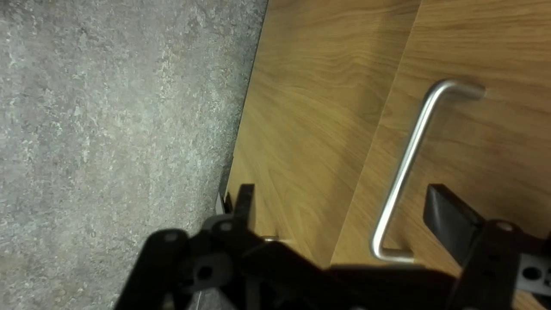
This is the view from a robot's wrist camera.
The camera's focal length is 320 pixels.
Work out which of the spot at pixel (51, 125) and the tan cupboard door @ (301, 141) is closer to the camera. Going with the tan cupboard door @ (301, 141).
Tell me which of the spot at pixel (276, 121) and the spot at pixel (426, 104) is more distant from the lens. It's the spot at pixel (276, 121).
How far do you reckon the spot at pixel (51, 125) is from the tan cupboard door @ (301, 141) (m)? Somewhere around 0.723 m.
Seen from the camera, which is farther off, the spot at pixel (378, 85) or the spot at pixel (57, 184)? The more distant is the spot at pixel (57, 184).
